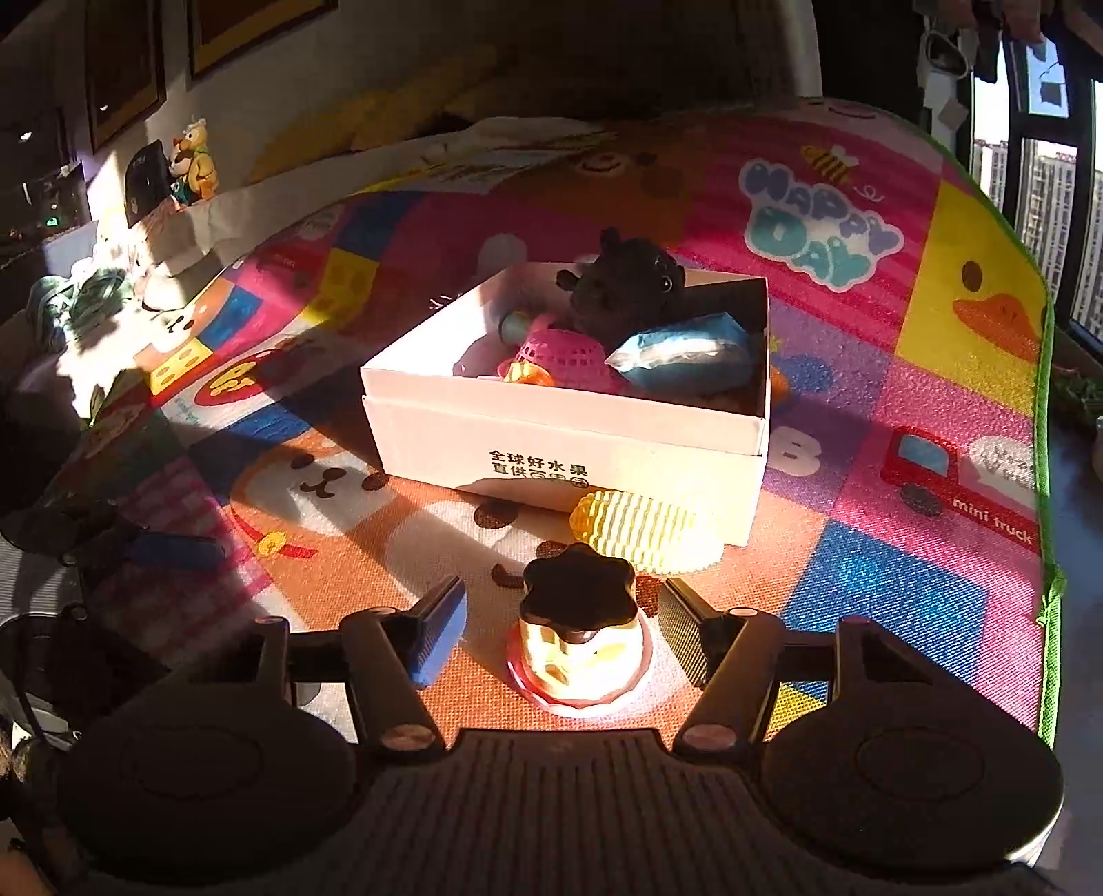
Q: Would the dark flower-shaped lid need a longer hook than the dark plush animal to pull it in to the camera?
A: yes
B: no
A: B
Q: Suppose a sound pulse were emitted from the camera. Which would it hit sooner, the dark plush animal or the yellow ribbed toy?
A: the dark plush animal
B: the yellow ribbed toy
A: B
